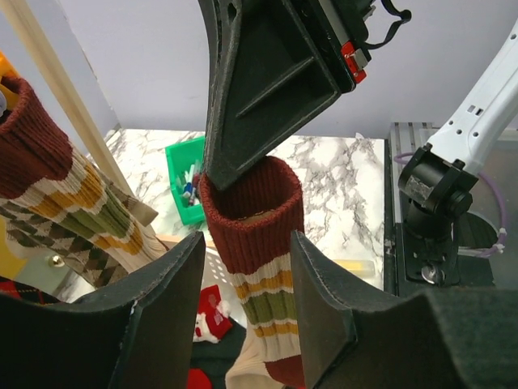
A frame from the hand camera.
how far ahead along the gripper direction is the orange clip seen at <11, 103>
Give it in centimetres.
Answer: 5.7 centimetres
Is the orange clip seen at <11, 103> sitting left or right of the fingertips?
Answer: left
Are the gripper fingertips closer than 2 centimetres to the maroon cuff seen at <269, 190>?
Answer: no
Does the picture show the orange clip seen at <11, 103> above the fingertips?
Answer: yes
